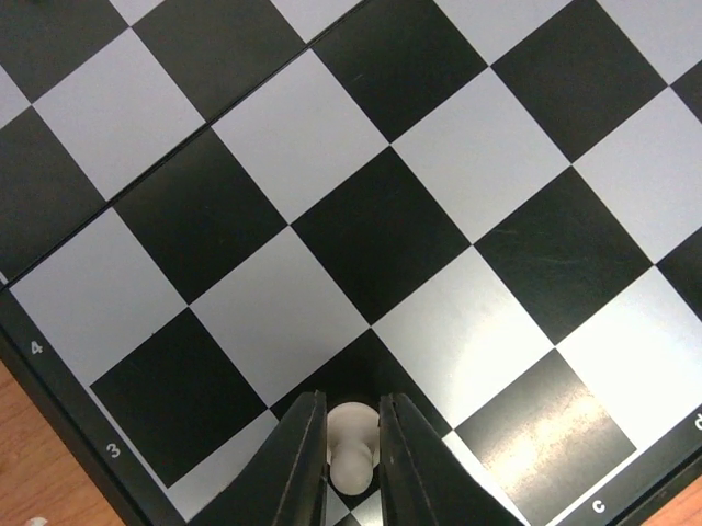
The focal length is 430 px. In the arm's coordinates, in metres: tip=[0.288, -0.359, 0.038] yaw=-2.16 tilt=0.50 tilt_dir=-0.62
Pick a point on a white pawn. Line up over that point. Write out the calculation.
White pawn: pixel (352, 422)
Where the gripper would land: (353, 421)
Error right in the image ≈ -0.001 m
Error up in the image ≈ -0.001 m
Image right, in the arm's axes = (cos(yaw), sin(yaw)) = (cos(-2.16), sin(-2.16)) = (-0.556, -0.831)
Image up, in the arm's axes = (-sin(yaw), cos(yaw)) = (0.831, -0.556)
Move = error right × image right + error up × image up = -0.001 × (-0.556, -0.831) + (-0.001) × (0.831, -0.556) = (0.000, 0.001) m
Goal = tip + move = (0.288, -0.359) + (0.000, 0.001) = (0.288, -0.358) m
Distance to move = √(0.000² + 0.001²) = 0.001 m
Lined up already (within 0.02 m)? 0.001 < 0.02, so yes
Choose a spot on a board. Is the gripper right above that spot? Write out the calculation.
Board: pixel (269, 202)
Where the gripper would land: (353, 421)
Error right in the image ≈ -0.020 m
Error up in the image ≈ 0.050 m
Image right, in the arm's axes = (cos(yaw), sin(yaw)) = (cos(-2.16), sin(-2.16)) = (-0.556, -0.831)
Image up, in the arm's axes = (-sin(yaw), cos(yaw)) = (0.831, -0.556)
Move = error right × image right + error up × image up = -0.020 × (-0.556, -0.831) + 0.050 × (0.831, -0.556) = (0.053, -0.011) m
Goal = tip + move = (0.288, -0.359) + (0.053, -0.011) = (0.341, -0.370) m
Distance to move = √(0.053² + (-0.011)²) = 0.054 m
Lined up (within 0.02 m)? 0.054 ≥ 0.02, so no
